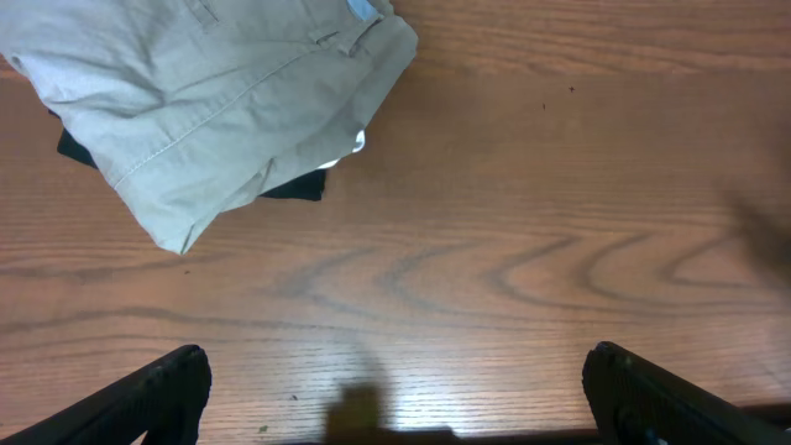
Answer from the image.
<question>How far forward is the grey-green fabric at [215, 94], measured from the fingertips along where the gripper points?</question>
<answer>Roughly 218 millimeters</answer>
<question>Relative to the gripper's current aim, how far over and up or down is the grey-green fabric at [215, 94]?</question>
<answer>127 millimeters to the left; 30 millimeters up</answer>
